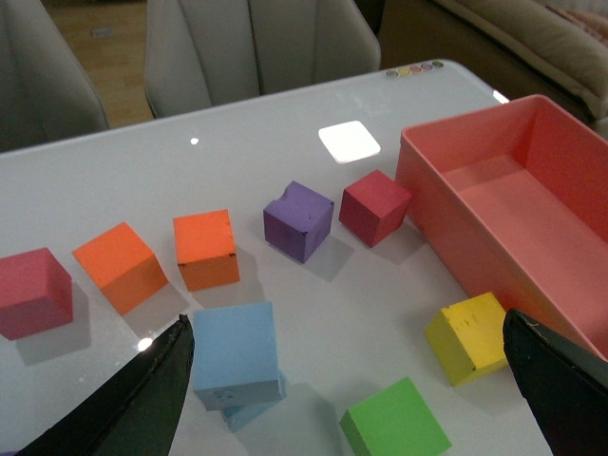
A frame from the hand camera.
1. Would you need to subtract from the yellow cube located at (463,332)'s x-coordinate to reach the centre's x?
yes
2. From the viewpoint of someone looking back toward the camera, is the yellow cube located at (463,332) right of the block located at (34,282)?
no
